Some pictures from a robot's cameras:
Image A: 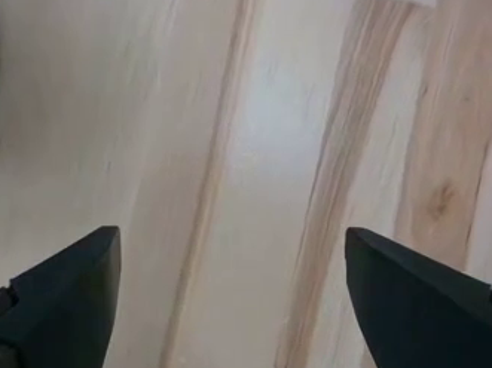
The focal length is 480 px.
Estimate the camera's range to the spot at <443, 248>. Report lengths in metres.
0.290

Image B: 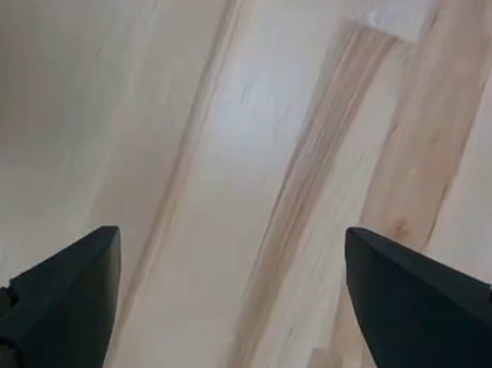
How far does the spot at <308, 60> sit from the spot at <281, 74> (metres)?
0.018

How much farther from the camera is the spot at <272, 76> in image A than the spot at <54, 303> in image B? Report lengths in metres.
0.213

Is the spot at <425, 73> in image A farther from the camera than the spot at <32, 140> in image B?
yes

